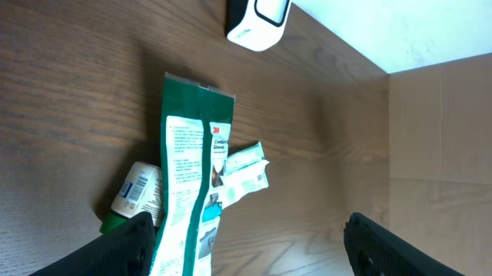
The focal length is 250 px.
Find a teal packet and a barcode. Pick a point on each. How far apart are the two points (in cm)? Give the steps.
Teal packet: at (197, 104), depth ≈ 29.9 cm
Barcode: at (141, 182), depth ≈ 26.6 cm
Difference in the image plane ≈ 10.3 cm
Depth difference = 29.9 − 26.6 = 3.3 cm
Total distance = √(difference in the image plane² + depth difference²) = √(10.3² + 3.3²) = 10.8 cm
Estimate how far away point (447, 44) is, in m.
0.775
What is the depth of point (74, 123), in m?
0.272
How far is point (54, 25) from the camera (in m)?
0.262
